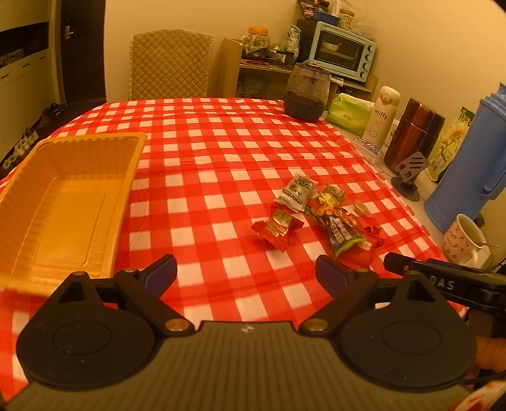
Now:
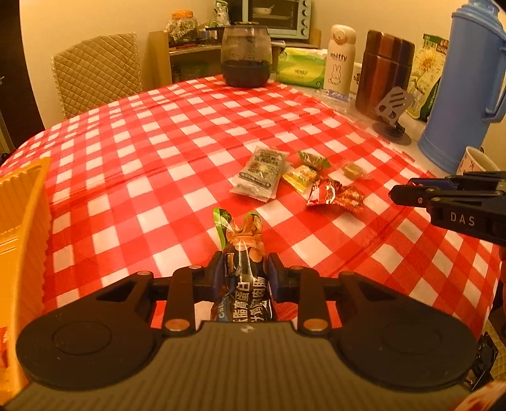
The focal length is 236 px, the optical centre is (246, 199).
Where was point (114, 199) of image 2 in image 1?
[188, 180]
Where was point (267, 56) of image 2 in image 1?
[323, 98]
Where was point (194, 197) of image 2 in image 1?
[247, 195]
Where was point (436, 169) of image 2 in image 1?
[431, 226]
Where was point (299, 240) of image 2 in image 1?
[309, 242]
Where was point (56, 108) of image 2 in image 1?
[124, 82]
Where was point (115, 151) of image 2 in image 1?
[189, 143]
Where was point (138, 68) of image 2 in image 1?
[207, 68]
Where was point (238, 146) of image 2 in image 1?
[284, 168]
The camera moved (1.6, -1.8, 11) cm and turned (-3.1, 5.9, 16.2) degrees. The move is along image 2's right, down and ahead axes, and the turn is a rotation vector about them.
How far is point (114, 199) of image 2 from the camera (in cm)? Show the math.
Match in image 1: (188, 180)
Lens distortion: too large to triangulate
Depth by eye ≈ 24.4 cm
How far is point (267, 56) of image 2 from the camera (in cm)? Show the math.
Match in image 1: (323, 98)
Lens distortion: too large to triangulate
Depth by eye ≈ 48.9 cm
